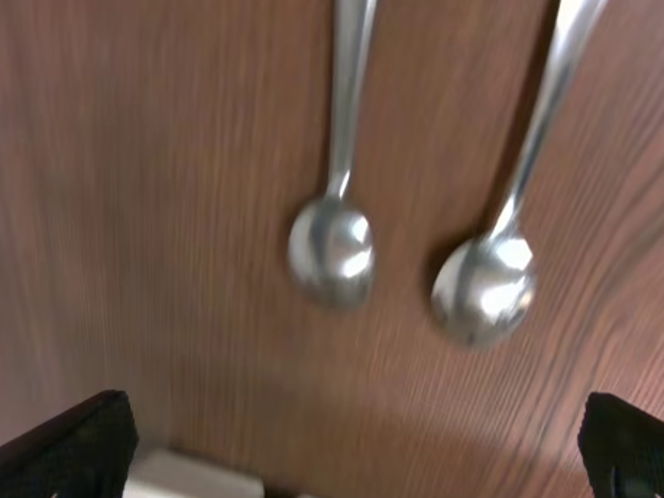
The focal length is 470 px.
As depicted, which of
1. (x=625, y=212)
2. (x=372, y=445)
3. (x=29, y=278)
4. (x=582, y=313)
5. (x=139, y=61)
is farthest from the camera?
(x=29, y=278)

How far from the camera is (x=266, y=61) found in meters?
0.208

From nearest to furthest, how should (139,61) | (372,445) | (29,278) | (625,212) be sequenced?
(625,212) < (139,61) < (372,445) < (29,278)

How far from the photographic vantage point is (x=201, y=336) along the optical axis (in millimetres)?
279

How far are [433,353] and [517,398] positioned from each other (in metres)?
0.047

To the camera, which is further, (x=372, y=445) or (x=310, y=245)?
(x=372, y=445)

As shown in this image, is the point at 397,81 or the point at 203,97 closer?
the point at 397,81

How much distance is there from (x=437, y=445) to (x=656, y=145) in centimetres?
18.1

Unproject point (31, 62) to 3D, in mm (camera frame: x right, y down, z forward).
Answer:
(-156, -96, 246)

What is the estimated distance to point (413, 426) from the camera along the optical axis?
0.839 feet

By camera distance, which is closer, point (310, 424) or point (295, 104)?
point (295, 104)

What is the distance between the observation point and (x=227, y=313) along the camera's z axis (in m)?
0.267

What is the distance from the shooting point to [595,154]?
180 millimetres

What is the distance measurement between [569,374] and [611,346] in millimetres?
23

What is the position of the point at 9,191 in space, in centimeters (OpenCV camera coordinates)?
(-19.1, -3.4, 28.5)

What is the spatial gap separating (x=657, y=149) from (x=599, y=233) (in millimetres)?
38

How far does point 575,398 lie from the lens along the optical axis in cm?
22.1

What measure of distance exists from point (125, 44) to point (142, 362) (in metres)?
0.188

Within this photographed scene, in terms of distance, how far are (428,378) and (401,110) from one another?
0.441 feet

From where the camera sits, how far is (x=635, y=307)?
0.196 metres

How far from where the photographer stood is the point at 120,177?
255 millimetres

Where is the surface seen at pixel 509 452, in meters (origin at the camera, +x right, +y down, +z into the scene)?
(0.094, 0.107, 0.243)

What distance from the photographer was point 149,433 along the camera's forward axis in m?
0.327
